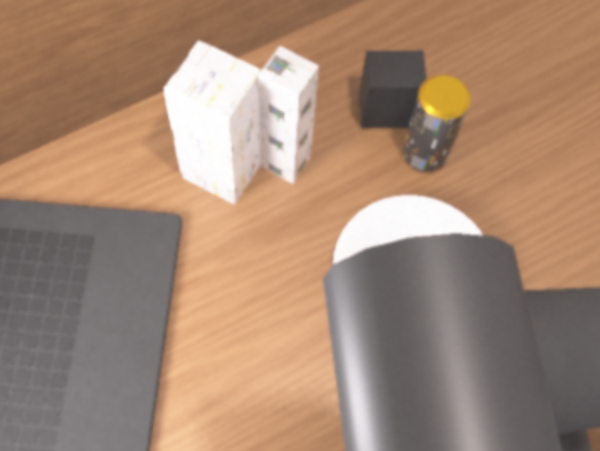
**Question:** What's the z-distance of the can near (436, 123) from the camera? Reply in plain English.
**Answer:** The estimated depth of the can near (436, 123) from the camera is 92.0 cm.

**Question:** The box near (286, 113): more than 200 cm from the lens or not?
**Answer:** no

**Question:** Camera distance of pixel (88, 337)? Reply in plain English.
**Answer:** The depth of pixel (88, 337) is 92.9 cm.

**Question:** So which is further, pixel (252, 133) or pixel (352, 334)? Reply in plain English.
**Answer:** Out of pixel (252, 133) and pixel (352, 334), the one further from the camera is pixel (252, 133).

